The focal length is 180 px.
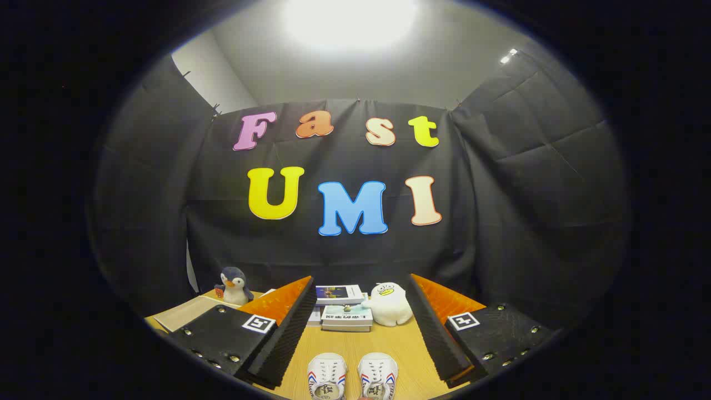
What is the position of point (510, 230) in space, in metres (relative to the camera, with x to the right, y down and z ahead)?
(0.682, 0.123, 0.612)

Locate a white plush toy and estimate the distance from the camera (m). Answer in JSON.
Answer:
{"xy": [390, 304], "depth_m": 0.519}

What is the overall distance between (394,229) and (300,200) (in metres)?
0.531

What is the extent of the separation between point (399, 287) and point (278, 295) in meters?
0.586

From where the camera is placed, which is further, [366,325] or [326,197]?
[326,197]

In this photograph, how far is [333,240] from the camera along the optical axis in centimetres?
92.3

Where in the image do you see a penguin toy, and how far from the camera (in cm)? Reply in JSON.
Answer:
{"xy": [233, 285], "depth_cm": 48.3}

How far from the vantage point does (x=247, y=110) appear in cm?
93.6

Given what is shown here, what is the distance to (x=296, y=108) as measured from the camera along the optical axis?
0.993 meters

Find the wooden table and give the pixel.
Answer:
(400, 347)

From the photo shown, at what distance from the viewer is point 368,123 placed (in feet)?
3.335

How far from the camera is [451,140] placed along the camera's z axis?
0.978 m

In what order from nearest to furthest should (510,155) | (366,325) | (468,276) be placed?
(366,325) → (510,155) → (468,276)

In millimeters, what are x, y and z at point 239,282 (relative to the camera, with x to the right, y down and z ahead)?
(-444, 316, 504)

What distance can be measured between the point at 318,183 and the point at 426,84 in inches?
74.26

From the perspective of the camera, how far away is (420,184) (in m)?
0.966

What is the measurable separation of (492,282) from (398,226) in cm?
62.2

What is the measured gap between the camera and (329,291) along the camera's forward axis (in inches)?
25.58

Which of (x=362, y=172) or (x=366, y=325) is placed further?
(x=362, y=172)

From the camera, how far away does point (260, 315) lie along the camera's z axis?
2.95 inches
